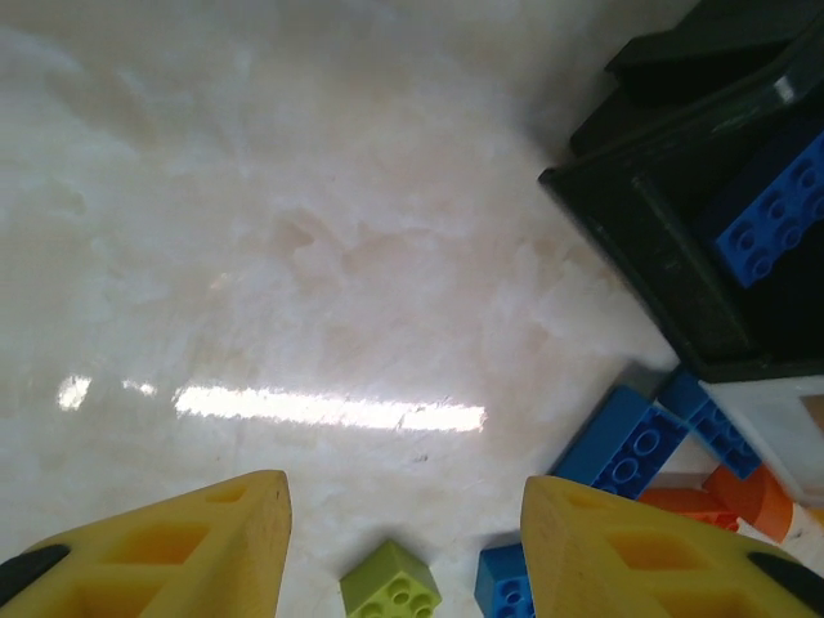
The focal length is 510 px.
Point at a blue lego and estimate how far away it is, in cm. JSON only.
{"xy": [631, 438], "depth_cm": 22.3}
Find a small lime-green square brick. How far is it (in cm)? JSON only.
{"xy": [390, 585], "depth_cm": 21.5}
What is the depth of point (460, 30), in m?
0.164
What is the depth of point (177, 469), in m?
0.190
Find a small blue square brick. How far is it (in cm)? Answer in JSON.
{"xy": [683, 395], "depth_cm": 23.4}
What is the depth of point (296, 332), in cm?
18.4
